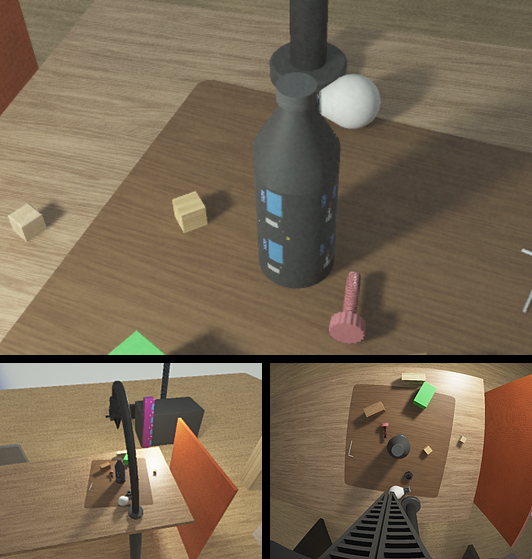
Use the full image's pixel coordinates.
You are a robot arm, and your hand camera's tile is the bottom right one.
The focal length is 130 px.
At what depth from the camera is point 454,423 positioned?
1.603 feet

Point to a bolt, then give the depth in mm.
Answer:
[384,429], 483 mm

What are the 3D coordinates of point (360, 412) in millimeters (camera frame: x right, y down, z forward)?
(-164, -195, 488)

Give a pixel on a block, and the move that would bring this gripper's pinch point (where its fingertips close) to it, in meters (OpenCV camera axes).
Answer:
(427, 449), offset (0.112, -0.073, 0.386)

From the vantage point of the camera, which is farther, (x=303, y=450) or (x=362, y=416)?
(x=303, y=450)

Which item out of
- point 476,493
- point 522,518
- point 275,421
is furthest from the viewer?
point 476,493

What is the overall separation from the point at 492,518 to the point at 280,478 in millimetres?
1268

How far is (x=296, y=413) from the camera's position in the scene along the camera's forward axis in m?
0.487

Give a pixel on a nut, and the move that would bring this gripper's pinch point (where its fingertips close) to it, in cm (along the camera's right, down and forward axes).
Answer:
(408,478), offset (4.0, 4.1, 42.7)

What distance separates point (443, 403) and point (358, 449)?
15.55 inches

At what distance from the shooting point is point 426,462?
0.527m

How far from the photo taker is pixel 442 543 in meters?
1.521

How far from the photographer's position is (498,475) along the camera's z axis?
0.545 meters

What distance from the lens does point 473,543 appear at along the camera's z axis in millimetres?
1536

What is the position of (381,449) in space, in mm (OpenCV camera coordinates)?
(-79, -46, 520)

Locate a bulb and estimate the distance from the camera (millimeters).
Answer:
[399,491], 506 millimeters

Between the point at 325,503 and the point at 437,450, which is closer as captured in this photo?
the point at 437,450

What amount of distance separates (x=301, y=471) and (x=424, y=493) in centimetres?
63.7

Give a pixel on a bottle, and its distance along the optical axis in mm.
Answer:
(398, 448), 319 mm

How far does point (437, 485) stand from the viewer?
548mm

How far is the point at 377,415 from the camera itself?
49.0 cm

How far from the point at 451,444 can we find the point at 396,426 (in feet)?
0.763
